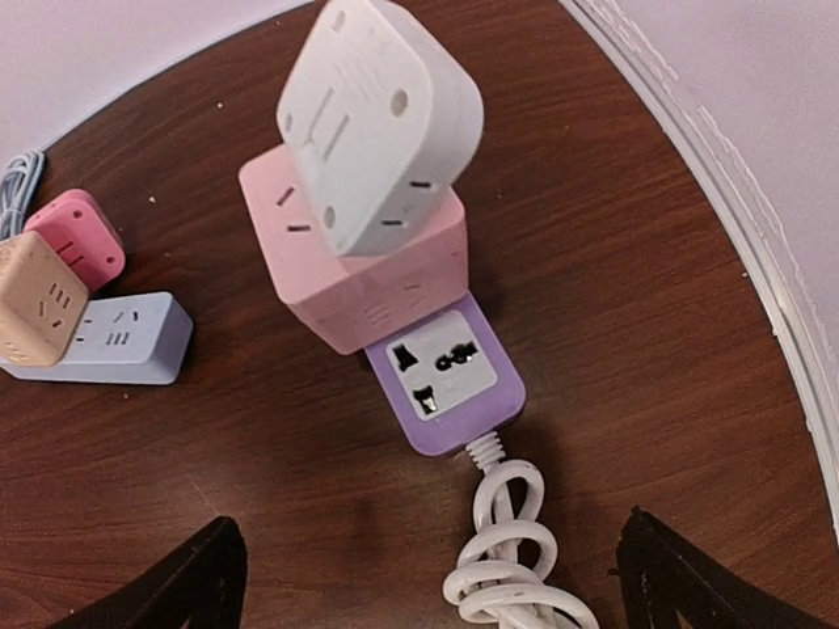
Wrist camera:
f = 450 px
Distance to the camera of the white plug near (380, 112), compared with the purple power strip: closer.
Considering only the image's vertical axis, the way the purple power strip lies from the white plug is down.
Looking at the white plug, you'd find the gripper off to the right in this shot.
